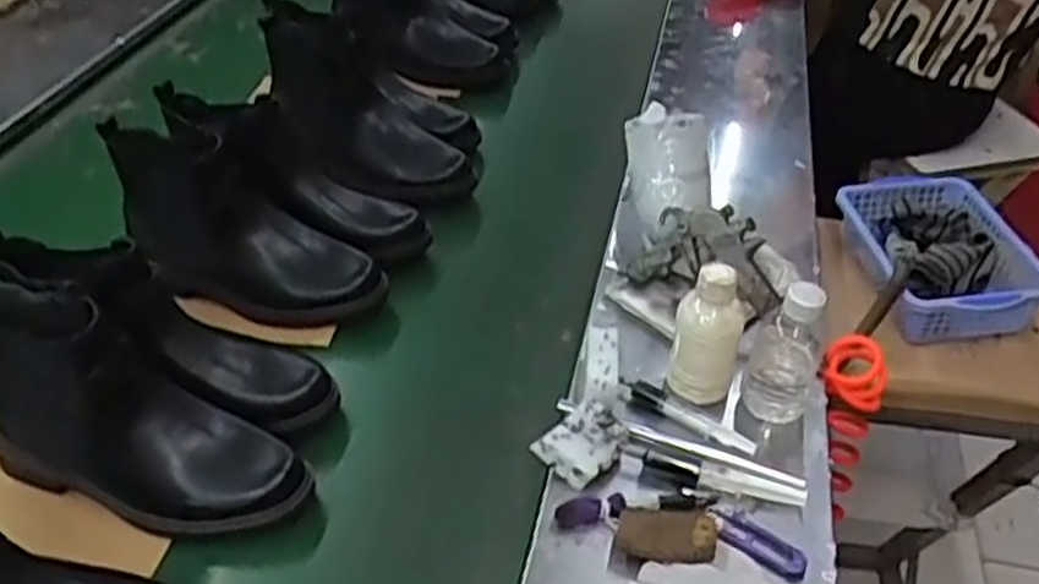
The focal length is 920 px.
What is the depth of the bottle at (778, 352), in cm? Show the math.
Edge pixels: (809, 281), (764, 422)
Real size ~ 12.6 cm
Size in pixels = sqrt((809 - 764)**2 + (422 - 281)**2) = 148 px
Depth = focal length * real size / size in pixels = 920 * 12.6 / 148 = 78.3 cm
